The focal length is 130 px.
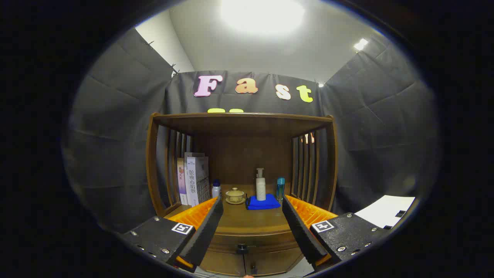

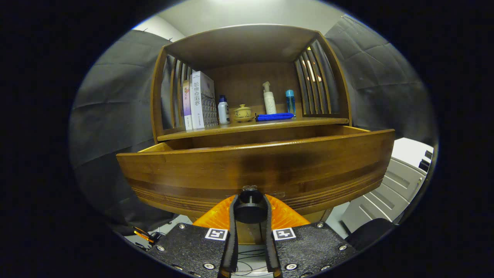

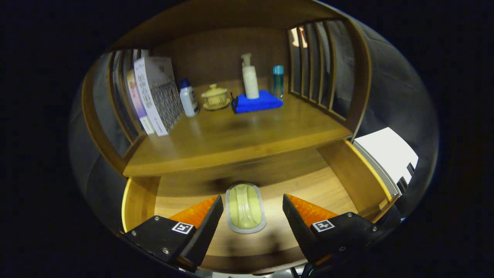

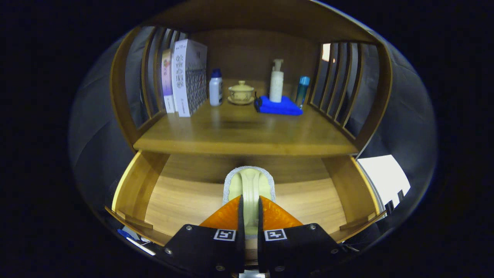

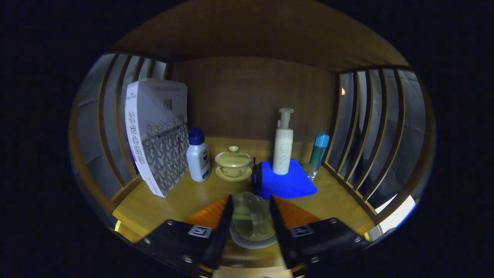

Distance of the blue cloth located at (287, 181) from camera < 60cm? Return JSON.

{"value": true}

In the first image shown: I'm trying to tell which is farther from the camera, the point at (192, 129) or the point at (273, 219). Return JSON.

{"value": "point at (192, 129)"}

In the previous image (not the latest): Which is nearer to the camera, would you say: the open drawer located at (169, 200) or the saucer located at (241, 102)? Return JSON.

{"value": "open drawer"}

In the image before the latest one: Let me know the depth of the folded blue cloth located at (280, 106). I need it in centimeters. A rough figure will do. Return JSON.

{"value_cm": 36}

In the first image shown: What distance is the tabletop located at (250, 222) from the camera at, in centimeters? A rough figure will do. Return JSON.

{"value_cm": 35}

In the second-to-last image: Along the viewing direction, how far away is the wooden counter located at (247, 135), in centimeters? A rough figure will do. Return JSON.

{"value_cm": 26}

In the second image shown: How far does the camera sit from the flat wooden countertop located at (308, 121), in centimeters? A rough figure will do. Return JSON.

{"value_cm": 27}

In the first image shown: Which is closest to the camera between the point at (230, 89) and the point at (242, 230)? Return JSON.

{"value": "point at (242, 230)"}

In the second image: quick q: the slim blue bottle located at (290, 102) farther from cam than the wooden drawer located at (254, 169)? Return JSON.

{"value": true}

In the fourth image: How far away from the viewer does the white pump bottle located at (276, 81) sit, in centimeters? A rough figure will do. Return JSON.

{"value_cm": 36}

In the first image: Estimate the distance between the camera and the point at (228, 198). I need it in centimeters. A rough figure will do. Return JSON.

{"value_cm": 50}

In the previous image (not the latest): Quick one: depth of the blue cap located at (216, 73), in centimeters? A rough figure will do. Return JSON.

{"value_cm": 30}

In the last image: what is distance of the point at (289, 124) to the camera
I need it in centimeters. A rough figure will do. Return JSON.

{"value_cm": 35}

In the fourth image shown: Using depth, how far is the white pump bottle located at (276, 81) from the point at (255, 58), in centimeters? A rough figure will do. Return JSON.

{"value_cm": 15}

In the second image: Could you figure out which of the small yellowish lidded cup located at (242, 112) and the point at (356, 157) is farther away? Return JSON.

{"value": "small yellowish lidded cup located at (242, 112)"}

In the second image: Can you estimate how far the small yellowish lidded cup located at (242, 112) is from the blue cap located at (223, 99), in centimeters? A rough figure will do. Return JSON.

{"value_cm": 10}

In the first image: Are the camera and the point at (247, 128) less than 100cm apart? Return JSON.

{"value": true}

